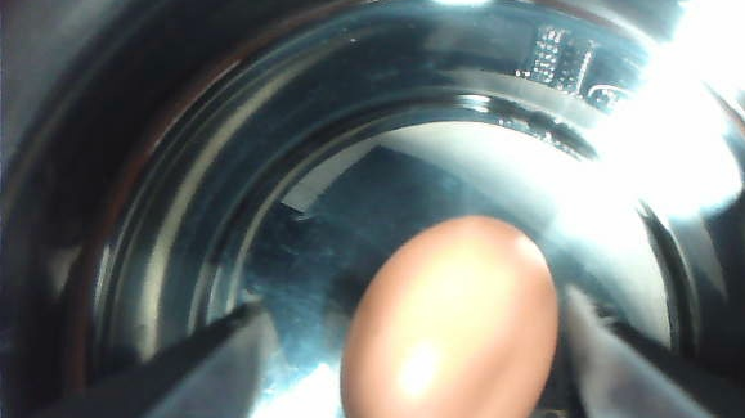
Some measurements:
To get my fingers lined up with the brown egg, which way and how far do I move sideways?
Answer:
Right by 6 millimetres.
